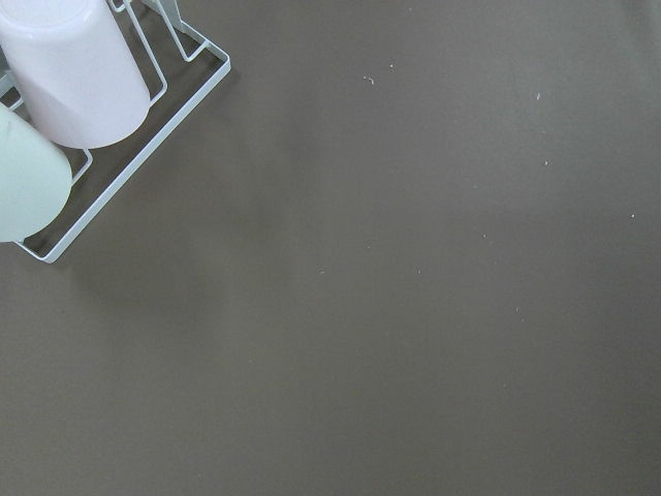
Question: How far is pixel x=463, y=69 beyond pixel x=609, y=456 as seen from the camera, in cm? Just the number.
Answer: 8.9

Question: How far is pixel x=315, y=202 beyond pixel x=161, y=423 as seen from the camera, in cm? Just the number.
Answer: 5.9

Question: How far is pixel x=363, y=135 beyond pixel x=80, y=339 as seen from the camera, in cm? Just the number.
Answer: 7.0

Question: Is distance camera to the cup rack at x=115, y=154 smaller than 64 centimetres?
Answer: Yes.

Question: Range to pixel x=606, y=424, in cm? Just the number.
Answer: 40.3

